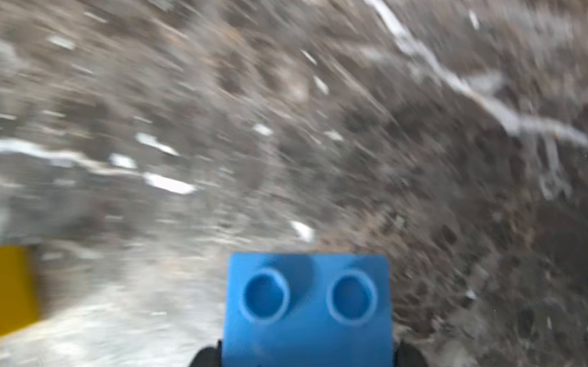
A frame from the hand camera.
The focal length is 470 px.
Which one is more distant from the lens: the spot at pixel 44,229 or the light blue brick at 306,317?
spot at pixel 44,229
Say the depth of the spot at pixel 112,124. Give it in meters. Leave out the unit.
0.202
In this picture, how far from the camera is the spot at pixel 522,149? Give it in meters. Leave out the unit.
0.180
